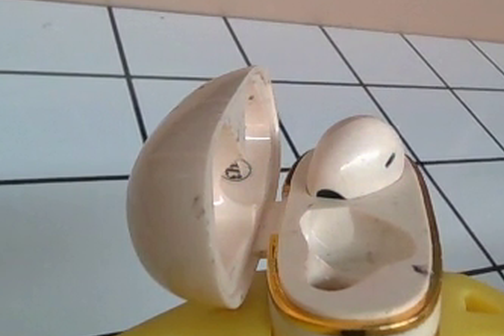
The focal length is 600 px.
Question: Coming at the lid from the same side as the earbud at 357,158: is that the left or right in the camera image?
Answer: right

Question: If the camera pans right, will the earbud at 357,158 drift toward the middle of the frame?
Answer: yes

